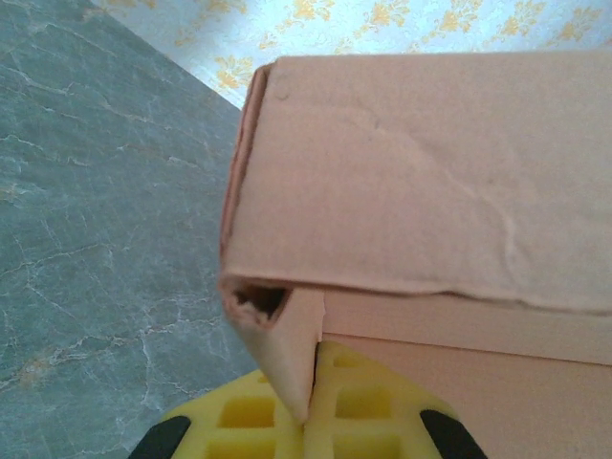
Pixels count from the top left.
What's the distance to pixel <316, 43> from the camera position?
Around 17.7 inches.
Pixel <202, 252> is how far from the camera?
About 12.6 inches.
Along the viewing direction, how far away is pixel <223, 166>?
I'd estimate 16.1 inches.
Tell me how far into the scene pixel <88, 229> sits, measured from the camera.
About 9.6 inches.
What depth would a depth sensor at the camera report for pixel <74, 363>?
Its depth is about 7.9 inches.
